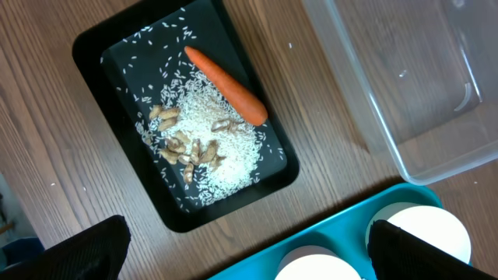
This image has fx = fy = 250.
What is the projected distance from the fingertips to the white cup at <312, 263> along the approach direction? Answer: 0.142 m ahead.
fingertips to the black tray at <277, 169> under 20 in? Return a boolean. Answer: True
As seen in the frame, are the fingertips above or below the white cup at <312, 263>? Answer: In the frame, the fingertips are above the white cup at <312, 263>.
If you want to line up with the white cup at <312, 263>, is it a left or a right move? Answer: That's right.
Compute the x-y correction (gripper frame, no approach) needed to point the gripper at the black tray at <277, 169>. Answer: Go 0.038 m to the right and 0.116 m down.
